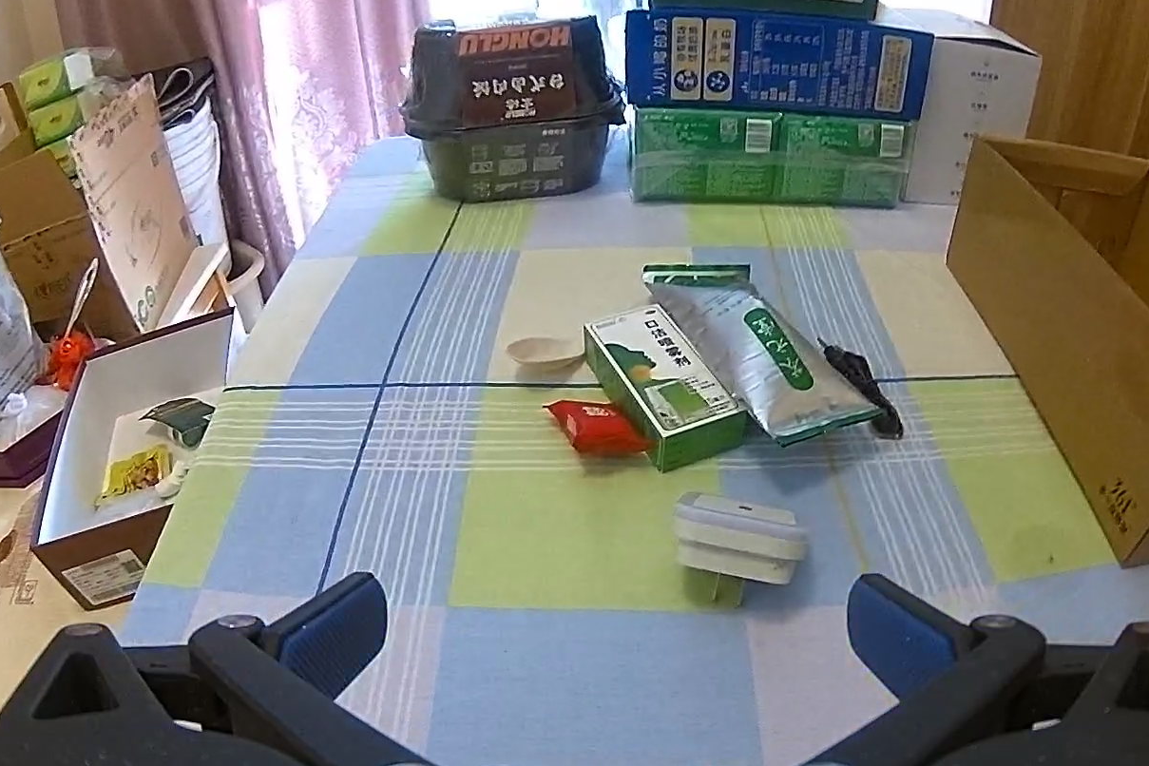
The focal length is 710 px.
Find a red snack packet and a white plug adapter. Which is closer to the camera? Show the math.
Red snack packet: pixel (596, 425), depth ≈ 40.3 cm
White plug adapter: pixel (740, 544), depth ≈ 30.7 cm
Compare the depths: 30.7 < 40.3
Closer to the camera: white plug adapter
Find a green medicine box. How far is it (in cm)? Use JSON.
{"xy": [664, 389], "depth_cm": 41.7}
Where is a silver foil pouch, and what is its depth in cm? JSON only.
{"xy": [767, 354], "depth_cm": 40.5}
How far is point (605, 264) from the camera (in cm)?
57.2
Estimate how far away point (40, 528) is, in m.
0.550
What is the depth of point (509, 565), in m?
0.359
